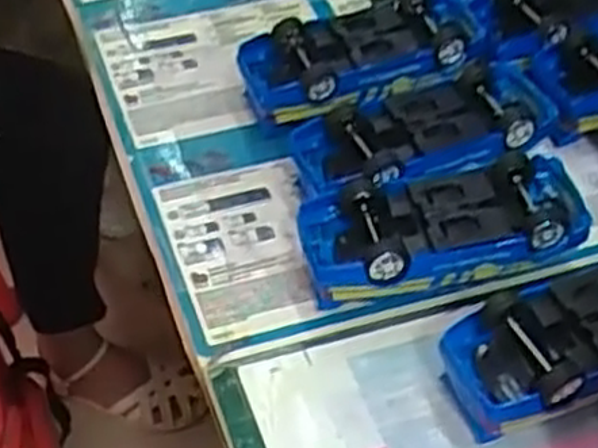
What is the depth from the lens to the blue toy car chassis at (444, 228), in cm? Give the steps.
Edges: (304, 256), (583, 199)
Physical size across the view ≈ 13.7 cm
Size in the image = √((583 − 304)² + (256 − 199)²) = 285 px
Focal length ≈ 970 px
Depth = focal length × physical size / size in the image = 970 × 13.7 / 285 = 46.6 cm
